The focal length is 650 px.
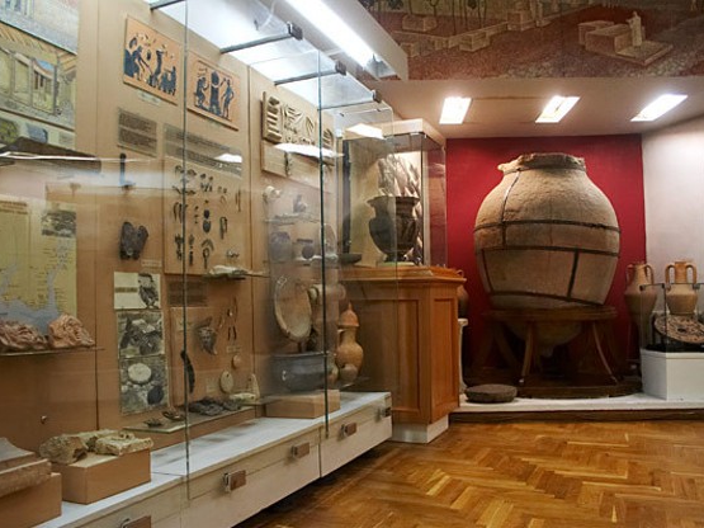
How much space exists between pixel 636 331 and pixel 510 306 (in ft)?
5.04

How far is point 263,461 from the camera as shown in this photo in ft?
7.70

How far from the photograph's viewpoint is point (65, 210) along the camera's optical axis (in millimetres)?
1960

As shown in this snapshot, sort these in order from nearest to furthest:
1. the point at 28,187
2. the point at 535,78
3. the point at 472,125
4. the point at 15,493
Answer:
the point at 15,493, the point at 28,187, the point at 535,78, the point at 472,125

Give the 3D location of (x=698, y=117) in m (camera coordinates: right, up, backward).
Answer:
(2.92, 1.24, -5.56)

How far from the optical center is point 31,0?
1.85 m

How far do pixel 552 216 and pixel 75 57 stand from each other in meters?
3.75

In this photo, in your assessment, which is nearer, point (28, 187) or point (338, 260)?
point (28, 187)

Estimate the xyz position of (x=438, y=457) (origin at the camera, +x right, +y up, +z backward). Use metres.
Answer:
(0.45, -1.02, -3.45)

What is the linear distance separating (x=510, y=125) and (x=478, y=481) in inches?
138

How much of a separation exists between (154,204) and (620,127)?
15.6 ft

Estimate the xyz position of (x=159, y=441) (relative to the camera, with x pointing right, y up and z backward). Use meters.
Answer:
(-0.66, -0.61, -2.23)

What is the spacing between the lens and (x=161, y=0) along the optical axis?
234 centimetres

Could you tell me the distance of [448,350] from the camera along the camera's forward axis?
4.12m

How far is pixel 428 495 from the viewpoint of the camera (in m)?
2.76

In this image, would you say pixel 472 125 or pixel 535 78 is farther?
pixel 472 125

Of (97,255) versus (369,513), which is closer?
(97,255)

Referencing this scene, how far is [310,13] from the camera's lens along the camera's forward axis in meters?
3.00

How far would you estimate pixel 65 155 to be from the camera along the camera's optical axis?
1961 millimetres

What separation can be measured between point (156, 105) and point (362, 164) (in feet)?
5.29

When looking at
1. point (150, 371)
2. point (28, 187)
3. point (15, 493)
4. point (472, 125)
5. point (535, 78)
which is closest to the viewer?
point (15, 493)

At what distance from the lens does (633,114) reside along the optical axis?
5401mm

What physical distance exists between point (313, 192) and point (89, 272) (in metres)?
1.43
